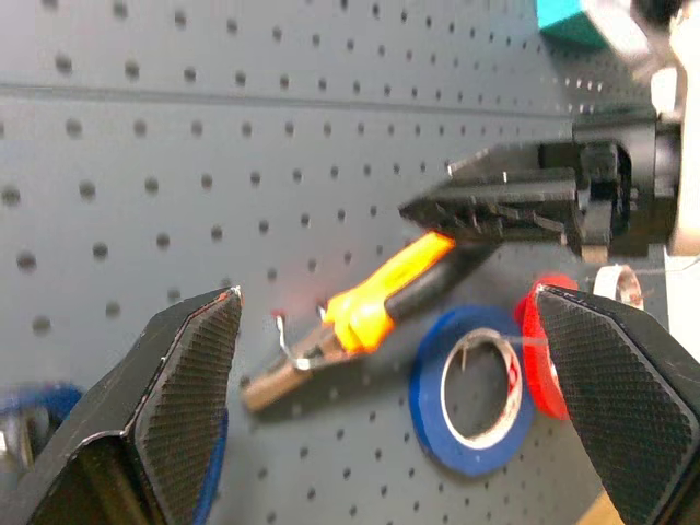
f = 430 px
- Where along the depth axis is the spot at pixel column 413, row 18, counting from the camera?
- 293mm
- Please report the distance between the lens and the spot at pixel column 123, row 408.
- 60mm
- Of the spot at pixel column 515, row 326 and the spot at pixel column 615, row 447, which lies nearer to the camera?
- The spot at pixel column 615, row 447
- How far off is the spot at pixel column 123, row 408 from the spot at pixel column 615, row 447?
- 81mm
- Is it the case that the spot at pixel column 523, row 432 lies farther from the camera than the spot at pixel column 223, row 259?
- Yep
- Depth estimate for the spot at pixel column 405, row 47, please.
- 287mm
